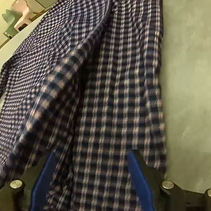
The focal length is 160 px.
Query: How much is the distance from the shirt at (115, 86) to the surface at (190, 54)?
Result: 10.9 cm
Query: What's the distance from my viewpoint to the shirt at (115, 86)?
Result: 21.7 cm
Query: Let me know the depth of the surface at (170, 86).
Result: 18.3 cm
Query: Estimate the camera's range to the surface at (150, 150).
Result: 16.1 cm
Query: I'm wondering how far the surface at (159, 118) is from the surface at (102, 177).
Result: 9.2 cm
Query: Does the surface at (102, 177) fall at a range of less than 40 cm from the camera?
Result: Yes
